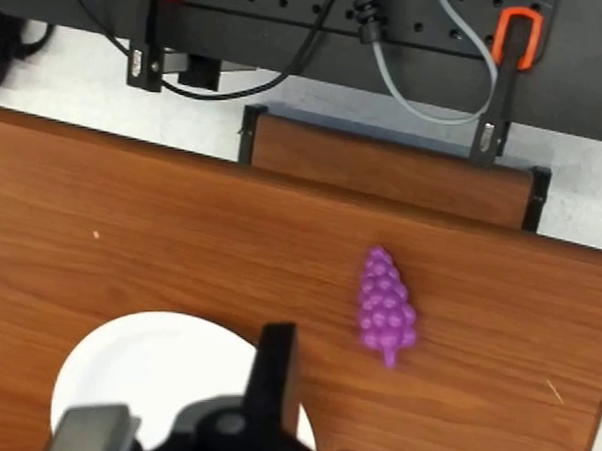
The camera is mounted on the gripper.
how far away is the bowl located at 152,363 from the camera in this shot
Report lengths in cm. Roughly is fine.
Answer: Looking through the camera, the bowl located at 152,363 is about 58 centimetres away.
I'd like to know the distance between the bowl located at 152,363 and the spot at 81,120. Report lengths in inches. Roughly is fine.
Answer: From the bowl located at 152,363 to the spot at 81,120 it is 38 inches.
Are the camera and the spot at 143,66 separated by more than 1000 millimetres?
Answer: no
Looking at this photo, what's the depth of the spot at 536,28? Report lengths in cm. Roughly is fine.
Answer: The spot at 536,28 is at a depth of 47 centimetres.
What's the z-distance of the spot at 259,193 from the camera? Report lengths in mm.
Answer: The distance from the camera to the spot at 259,193 is 543 millimetres.
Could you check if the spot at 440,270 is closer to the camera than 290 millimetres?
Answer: no
